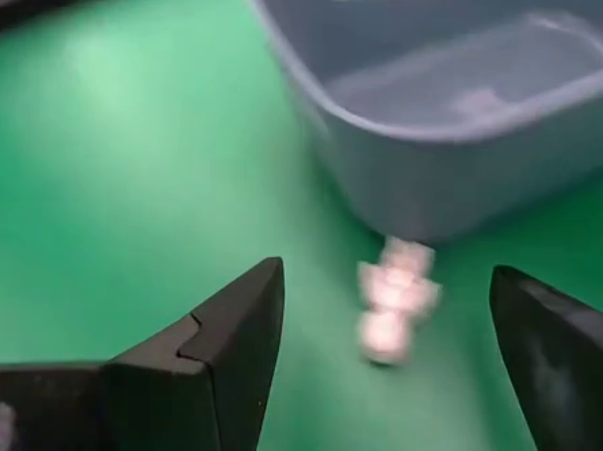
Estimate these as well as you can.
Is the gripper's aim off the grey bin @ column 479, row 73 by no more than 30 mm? No
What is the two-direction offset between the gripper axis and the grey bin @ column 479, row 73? Right: 44 mm; up: 44 mm
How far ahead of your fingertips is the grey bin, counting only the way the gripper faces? ~98 mm
